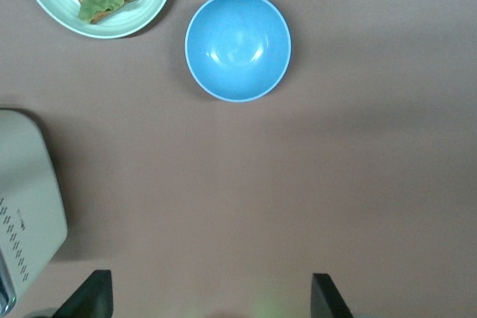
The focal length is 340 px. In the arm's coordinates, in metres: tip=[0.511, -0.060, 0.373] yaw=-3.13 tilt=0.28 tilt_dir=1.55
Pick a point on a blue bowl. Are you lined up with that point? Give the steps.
Blue bowl: pixel (237, 35)
Going straight down, the gripper lands at: (228, 115)
Gap right in the image ≈ 0.014 m
Gap up in the image ≈ 0.116 m
Image right, in the arm's axes = (cos(yaw), sin(yaw)) = (cos(-3.13), sin(-3.13)) = (-1.000, -0.012)
Image up, in the arm's axes = (-sin(yaw), cos(yaw)) = (0.012, -1.000)
Move = gap right * image right + gap up * image up = 0.014 * (-1.000, -0.012) + 0.116 * (0.012, -1.000) = (-0.013, -0.116) m
Target = tip + move = (0.511, -0.060) + (-0.013, -0.116) = (0.498, -0.176) m
Distance to move = sqrt((-0.013)^2 + (-0.116)^2) = 0.117 m
Lined up (within 0.02 m)? 0.117 >= 0.02, so no
